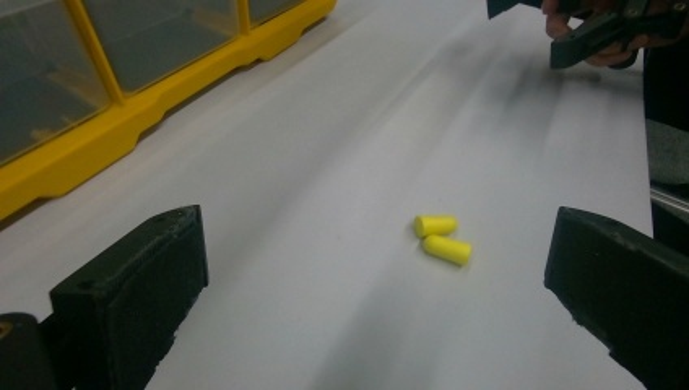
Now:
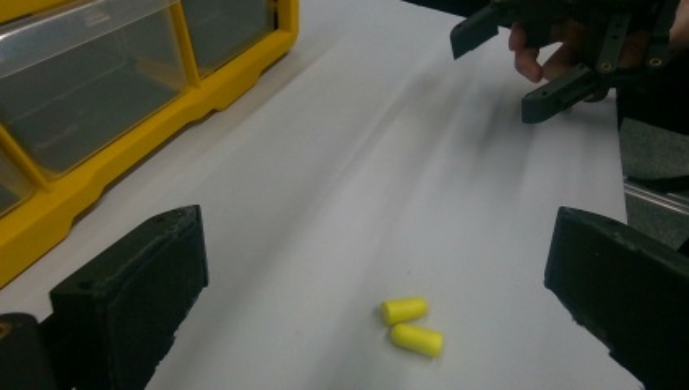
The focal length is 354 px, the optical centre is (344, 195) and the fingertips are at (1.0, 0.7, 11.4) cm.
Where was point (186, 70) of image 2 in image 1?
[239, 17]
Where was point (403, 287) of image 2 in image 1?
[434, 210]
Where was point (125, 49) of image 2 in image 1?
out of view
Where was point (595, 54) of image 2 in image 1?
[623, 5]
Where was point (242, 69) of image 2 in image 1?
[287, 24]
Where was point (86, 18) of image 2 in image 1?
out of view
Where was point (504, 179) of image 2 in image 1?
[529, 133]
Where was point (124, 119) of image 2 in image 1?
[185, 53]
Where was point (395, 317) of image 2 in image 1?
[428, 229]
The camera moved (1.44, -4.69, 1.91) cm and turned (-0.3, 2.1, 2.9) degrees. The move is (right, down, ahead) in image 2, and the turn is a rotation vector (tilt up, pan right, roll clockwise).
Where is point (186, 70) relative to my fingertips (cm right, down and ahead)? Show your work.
Same point in image 1: (239, 17)
Lens distortion: small
With the camera's turn undone = (239, 17) rotated by (0.3, -2.1, -2.9) degrees = (215, 18)
Shift in y = 18 - 70 = -52 px
Pixels from centre = 18 - 195 = -177 px
Depth = (focal length × move down - pixels from centre × move ahead) / shift = (354 × (-4.69) - (-177) × 1.91) / (-52) = (-1660.26 - (-338.07)) / (-52) = -1322.19 / (-52) = 25.4 cm
Right of the camera ≈ -11.5 cm
Down from the camera ≈ -9.0 cm
From the fingertips = (right, down, depth) - fingertips = (-11.5, -9.0, 25.4) - (1.0, 0.7, 11.4) = (-12.5, -9.7, 14.0) cm
Between the fingers? no
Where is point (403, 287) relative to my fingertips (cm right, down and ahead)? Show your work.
Same point in image 1: (434, 210)
Lens distortion: small
With the camera's turn undone = (434, 210) rotated by (0.3, -2.1, -2.9) degrees = (421, 204)
Shift in y = 204 - 287 = -83 px
Pixels from centre = 204 - 195 = 9 px
Depth = (focal length × move down - pixels from centre × move ahead) / shift = (354 × (-4.69) - 9 × 1.91) / (-83) = (-1660.26 - 17.19) / (-83) = -1677.45 / (-83) = 20.2 cm
Right of the camera = (x - centre x) × depth / focal length = (403 - 344) × 20.2 / 354 = 3.4 cm
Down from the camera = (y - centre y) × depth / focal length = (287 - 195) × 20.2 / 354 = 5.2 cm
From the fingertips = (right, down, depth) - fingertips = (3.4, 5.2, 20.2) - (1.0, 0.7, 11.4) = (2.4, 4.5, 8.8) cm
Between the fingers? no
